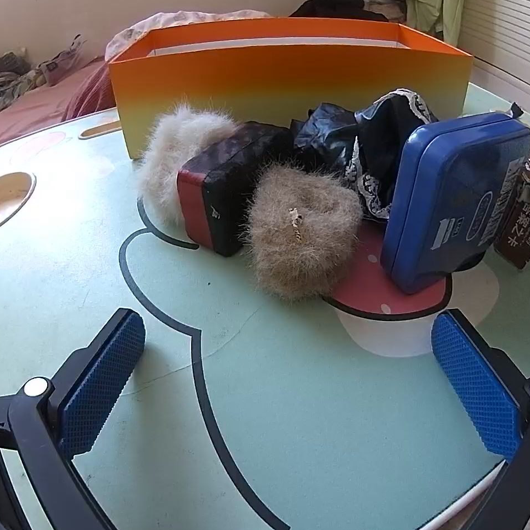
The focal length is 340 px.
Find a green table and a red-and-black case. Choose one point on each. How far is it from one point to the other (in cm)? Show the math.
Green table: pixel (11, 299), depth: about 12.0 cm
Red-and-black case: pixel (233, 188), depth: about 13.3 cm
Difference across the image: about 12.1 cm
Depth difference = 13.3 - 12.0 = 1.3 cm
Straight-line distance = sqrt(difference across the image^2 + depth difference^2) = sqrt(12.1^2 + 1.3^2) = 12.2 cm
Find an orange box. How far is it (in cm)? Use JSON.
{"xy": [289, 77], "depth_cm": 19.3}
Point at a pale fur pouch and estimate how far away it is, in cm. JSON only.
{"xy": [183, 160], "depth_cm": 14.2}
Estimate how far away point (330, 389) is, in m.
0.101
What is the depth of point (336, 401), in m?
0.097
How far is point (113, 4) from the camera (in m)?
1.021
